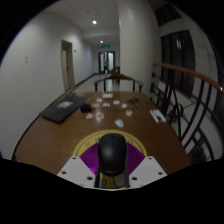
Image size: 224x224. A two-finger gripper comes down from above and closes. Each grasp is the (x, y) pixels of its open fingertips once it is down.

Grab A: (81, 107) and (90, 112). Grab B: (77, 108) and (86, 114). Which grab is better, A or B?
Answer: A

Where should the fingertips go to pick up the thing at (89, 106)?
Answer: [[77, 110], [93, 107]]

